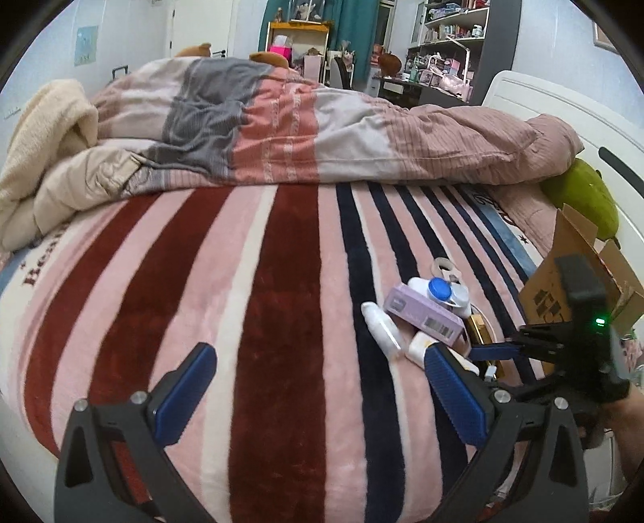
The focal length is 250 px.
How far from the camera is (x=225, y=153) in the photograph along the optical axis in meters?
0.384

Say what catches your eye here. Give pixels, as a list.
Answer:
- cardboard box (542, 285)

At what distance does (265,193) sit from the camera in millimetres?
396

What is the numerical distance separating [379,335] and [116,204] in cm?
47.3

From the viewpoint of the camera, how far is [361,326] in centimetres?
24.0

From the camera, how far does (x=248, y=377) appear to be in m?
0.184

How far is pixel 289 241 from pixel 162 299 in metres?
0.173

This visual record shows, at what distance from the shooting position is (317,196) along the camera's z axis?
0.414 metres

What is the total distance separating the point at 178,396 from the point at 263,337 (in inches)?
5.77

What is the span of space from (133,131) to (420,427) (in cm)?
66.2

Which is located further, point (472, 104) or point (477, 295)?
point (472, 104)

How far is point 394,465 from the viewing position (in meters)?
0.146

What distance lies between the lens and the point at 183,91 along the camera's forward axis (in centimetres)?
37.6

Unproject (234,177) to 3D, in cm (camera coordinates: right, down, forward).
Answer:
(-15.5, -17.0, 40.1)

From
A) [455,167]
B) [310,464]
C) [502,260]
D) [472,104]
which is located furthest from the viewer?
[472,104]

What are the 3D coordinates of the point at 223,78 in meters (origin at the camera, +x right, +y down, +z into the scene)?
(-0.222, -0.445, 0.403)

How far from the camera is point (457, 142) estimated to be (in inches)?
16.91

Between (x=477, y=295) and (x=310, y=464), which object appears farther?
(x=477, y=295)
